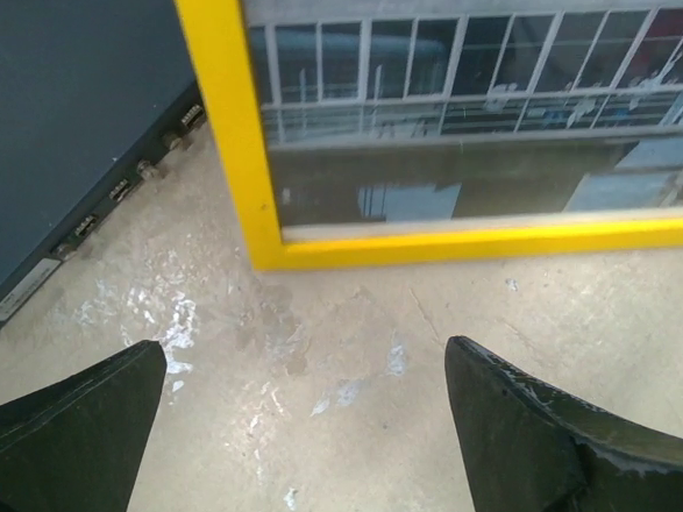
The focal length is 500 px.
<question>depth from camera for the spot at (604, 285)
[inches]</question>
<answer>12.5 in</answer>
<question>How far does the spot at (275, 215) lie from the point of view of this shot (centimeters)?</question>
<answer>26.1 cm</answer>
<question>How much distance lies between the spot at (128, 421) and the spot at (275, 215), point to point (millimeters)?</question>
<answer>156 mm</answer>
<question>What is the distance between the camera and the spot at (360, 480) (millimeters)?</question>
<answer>304 mm</answer>
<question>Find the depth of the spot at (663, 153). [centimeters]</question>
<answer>24.6 cm</answer>
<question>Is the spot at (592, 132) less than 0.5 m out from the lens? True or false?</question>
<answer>True</answer>
